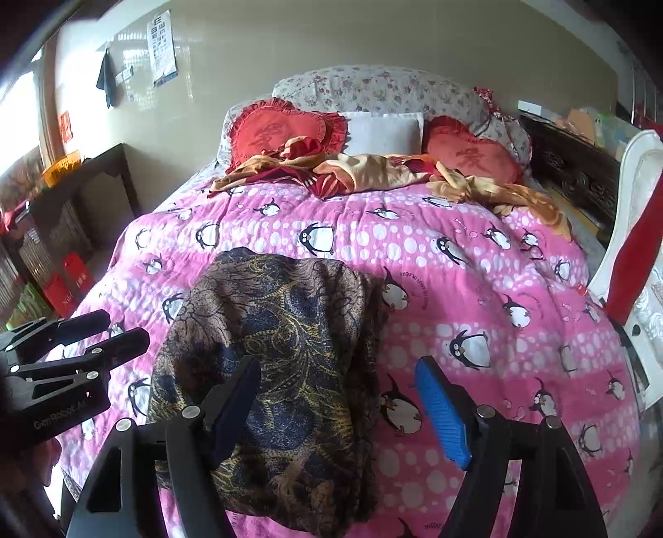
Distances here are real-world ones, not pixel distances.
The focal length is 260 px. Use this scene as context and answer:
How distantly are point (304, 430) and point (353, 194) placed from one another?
392mm

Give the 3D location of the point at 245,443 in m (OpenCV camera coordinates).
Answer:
(-0.069, 0.117, 0.166)

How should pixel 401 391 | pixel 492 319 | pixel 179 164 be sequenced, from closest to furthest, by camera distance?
pixel 401 391 → pixel 492 319 → pixel 179 164

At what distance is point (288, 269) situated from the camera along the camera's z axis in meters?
0.276

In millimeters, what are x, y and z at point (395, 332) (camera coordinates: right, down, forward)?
(66, 42, 265)

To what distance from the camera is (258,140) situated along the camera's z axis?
2.396 feet

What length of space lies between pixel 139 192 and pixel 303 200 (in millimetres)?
1683

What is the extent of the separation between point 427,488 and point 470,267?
0.267 m

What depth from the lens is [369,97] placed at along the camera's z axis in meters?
0.738

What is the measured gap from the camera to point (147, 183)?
127.2 centimetres

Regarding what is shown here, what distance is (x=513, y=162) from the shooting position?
2.271ft

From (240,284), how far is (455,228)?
0.317 metres

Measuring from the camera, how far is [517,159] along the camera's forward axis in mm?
771

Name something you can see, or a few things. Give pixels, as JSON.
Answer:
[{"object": "dark side table", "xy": [71, 193]}]

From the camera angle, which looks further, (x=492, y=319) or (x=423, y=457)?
(x=492, y=319)

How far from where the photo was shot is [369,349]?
208mm

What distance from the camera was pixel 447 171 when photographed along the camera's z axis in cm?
45.0
